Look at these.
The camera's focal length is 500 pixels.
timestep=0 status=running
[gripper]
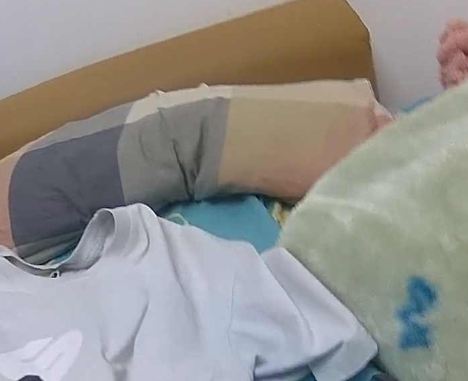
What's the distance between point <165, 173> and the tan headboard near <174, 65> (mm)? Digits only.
353
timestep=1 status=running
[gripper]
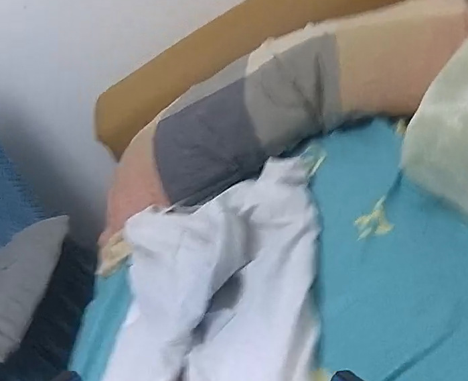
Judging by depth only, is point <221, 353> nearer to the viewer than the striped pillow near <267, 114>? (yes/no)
Yes.
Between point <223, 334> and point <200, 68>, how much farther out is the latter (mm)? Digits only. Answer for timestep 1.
540
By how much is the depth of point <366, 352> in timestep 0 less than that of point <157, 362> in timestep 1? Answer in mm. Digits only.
140
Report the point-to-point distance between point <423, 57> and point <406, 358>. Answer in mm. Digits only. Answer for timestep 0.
841
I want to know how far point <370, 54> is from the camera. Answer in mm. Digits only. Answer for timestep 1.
634
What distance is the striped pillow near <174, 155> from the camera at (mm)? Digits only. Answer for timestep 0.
623
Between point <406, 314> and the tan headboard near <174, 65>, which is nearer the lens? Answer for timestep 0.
point <406, 314>
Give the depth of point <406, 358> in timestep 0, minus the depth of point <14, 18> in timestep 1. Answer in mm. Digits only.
-810
